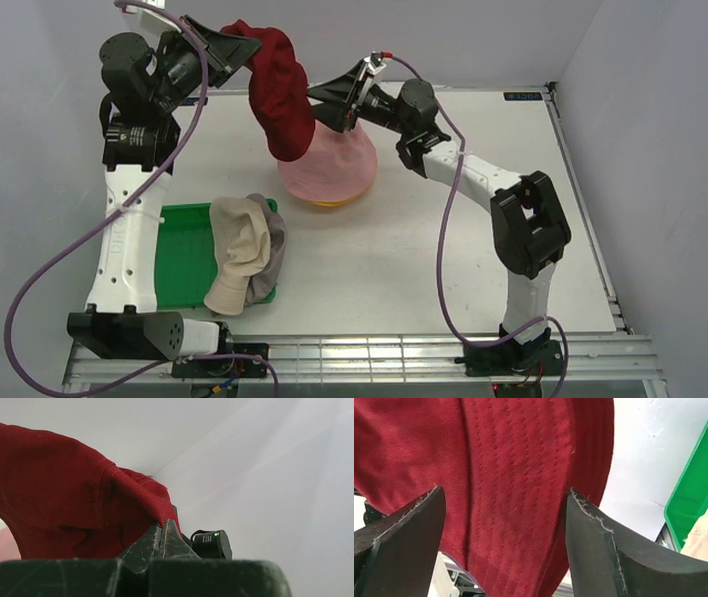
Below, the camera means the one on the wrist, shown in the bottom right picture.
Robot self-check: advance 20 millimetres in gripper direction; still short of the hat near (467, 405)? (yes/no) Yes.
Where is the hat near (467, 405) left-right relative to the gripper fingers, and how far? Don't use digits. Left by sixteen millimetres.
